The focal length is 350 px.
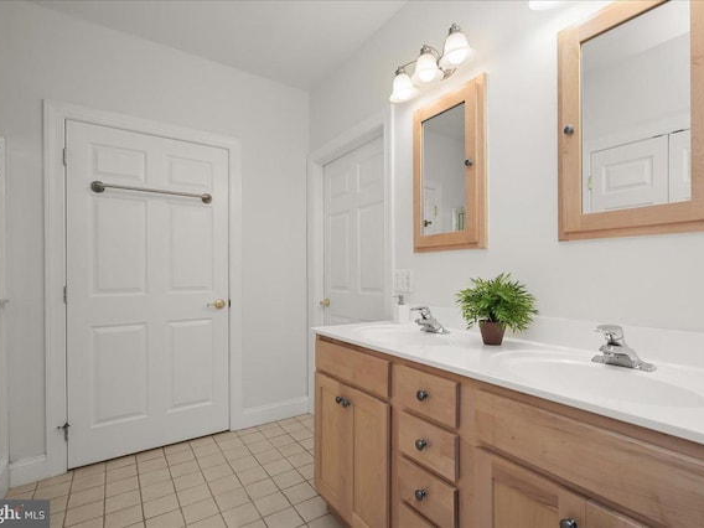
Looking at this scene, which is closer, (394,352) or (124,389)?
(394,352)

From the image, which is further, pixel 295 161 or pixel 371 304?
pixel 295 161

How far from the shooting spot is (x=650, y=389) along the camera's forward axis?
86 cm

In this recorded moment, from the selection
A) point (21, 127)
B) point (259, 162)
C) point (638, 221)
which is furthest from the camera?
point (259, 162)

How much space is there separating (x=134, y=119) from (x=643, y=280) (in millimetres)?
2707

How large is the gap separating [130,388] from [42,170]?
53.2 inches

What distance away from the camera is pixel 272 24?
2.14 metres

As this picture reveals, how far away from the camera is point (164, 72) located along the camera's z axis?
7.74ft

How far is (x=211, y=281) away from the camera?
2492 millimetres

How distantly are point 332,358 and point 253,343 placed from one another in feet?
4.24

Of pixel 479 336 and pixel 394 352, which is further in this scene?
pixel 479 336

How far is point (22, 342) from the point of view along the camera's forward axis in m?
1.96

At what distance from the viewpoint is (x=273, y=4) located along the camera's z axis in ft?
6.51

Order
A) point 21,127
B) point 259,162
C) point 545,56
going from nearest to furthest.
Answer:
1. point 545,56
2. point 21,127
3. point 259,162

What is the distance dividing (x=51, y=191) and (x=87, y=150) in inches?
12.3

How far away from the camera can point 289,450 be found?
7.36ft

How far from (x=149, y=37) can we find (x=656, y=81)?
8.73 feet

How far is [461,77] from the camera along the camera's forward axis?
63.1 inches

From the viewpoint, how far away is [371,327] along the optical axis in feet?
5.65

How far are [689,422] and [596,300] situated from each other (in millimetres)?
610

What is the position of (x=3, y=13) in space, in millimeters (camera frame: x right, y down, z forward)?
(-1854, -1335, 1936)

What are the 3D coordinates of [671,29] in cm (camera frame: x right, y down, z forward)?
(90, -67, 98)

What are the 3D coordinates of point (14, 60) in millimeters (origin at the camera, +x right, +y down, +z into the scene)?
(-1818, -1099, 1959)
